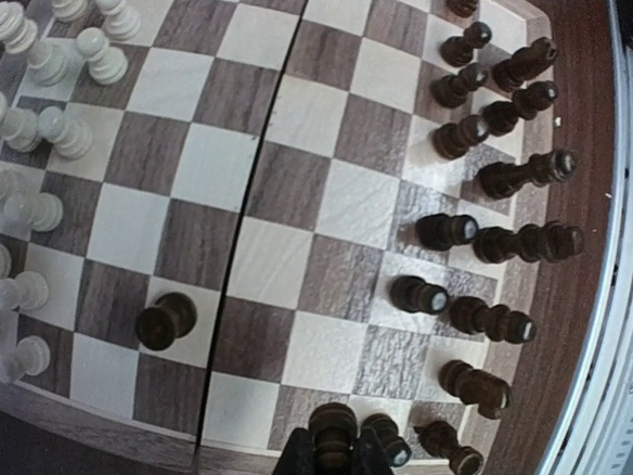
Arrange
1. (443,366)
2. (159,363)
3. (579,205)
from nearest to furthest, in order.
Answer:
(159,363), (443,366), (579,205)

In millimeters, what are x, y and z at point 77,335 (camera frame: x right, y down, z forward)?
(-97, 38, 123)

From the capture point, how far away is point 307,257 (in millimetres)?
140

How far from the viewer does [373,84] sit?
14.8 centimetres

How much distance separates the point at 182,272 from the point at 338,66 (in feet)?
0.346

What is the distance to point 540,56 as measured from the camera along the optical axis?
12.9cm

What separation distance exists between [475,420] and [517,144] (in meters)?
0.138

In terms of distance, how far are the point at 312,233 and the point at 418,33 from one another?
0.362ft

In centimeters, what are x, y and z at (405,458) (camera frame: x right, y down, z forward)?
(3.3, 8.2, 11.6)

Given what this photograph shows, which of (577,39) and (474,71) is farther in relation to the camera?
(577,39)

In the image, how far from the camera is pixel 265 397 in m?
0.134

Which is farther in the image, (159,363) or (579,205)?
(579,205)

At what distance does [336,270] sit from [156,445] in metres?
0.106

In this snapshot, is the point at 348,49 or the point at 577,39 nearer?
the point at 348,49

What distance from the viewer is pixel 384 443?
0.121 metres

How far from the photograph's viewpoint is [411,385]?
0.145m

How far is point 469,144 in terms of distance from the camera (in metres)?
0.133

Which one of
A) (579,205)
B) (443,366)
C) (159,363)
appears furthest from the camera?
(579,205)

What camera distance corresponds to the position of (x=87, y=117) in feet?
0.416

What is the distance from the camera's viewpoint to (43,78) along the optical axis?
117 millimetres

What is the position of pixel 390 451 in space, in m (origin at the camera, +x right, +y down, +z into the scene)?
(0.027, 0.079, 0.117)

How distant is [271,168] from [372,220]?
0.045m

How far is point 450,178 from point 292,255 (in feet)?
0.252
